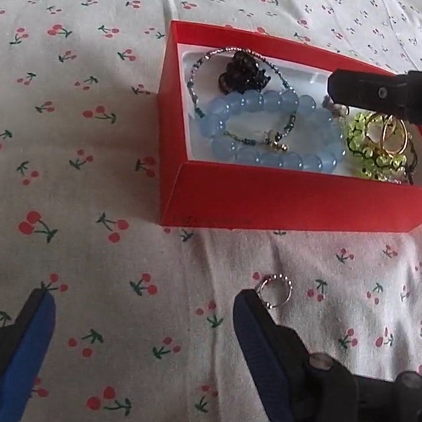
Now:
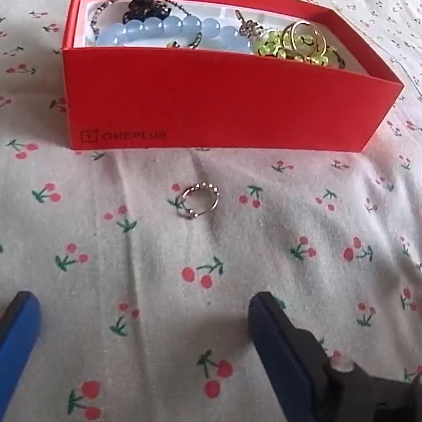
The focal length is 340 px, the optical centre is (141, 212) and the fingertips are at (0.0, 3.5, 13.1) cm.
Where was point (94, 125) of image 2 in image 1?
[190, 213]
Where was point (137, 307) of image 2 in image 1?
[216, 389]
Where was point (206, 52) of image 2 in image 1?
[313, 171]
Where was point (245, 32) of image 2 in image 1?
[334, 107]
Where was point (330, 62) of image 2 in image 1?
[407, 159]
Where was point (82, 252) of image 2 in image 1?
[176, 344]
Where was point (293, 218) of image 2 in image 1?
[346, 313]
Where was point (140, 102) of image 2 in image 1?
[242, 204]
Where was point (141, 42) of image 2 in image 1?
[243, 123]
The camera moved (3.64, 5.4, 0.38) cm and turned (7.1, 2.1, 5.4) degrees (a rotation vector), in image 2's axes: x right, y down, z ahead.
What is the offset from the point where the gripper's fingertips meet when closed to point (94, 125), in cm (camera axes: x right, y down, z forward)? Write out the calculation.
Match in image 1: (190, 213)
Lens distortion: small
With the camera's turn undone = (190, 213) rotated by (-7.1, -2.1, -5.4) degrees = (180, 251)
Disparity in y = 251 − 125 = 126 px
Pixels from centre = 251 − 212 = 39 px
Depth = (focal length × move down − pixels from centre × move ahead) / disparity = (340 × 5.4 − 39 × 0.38) / 126 = (1836 − 14.82) / 126 = 1821.18 / 126 = 14.5 cm
Right of the camera = (x − centre x) × depth / focal length = (94 − 141) × 14.5 / 340 = -2.0 cm
Down from the camera = (y − centre y) × depth / focal length = (125 − 212) × 14.5 / 340 = -3.7 cm
From the fingertips = (right, down, depth) − fingertips = (-2.0, -3.7, 14.5) − (0.0, 3.5, 13.1) = (-2.0, -7.2, 1.4) cm
Would the fingertips close on that exact spot? no
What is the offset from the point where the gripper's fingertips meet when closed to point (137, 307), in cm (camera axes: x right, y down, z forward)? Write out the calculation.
Match in image 1: (216, 389)
Lens distortion: too large to triangulate
Estimated depth ≈ 11.3 cm
Right of the camera = (x − centre x) × depth / focal length = (137 − 141) × 11.3 / 340 = -0.1 cm
Down from the camera = (y − centre y) × depth / focal length = (307 − 212) × 11.3 / 340 = 3.2 cm
From the fingertips = (right, down, depth) − fingertips = (-0.1, 3.2, 11.3) − (0.0, 3.5, 13.1) = (-0.1, -0.3, -1.8) cm
Would the fingertips close on that exact spot? yes
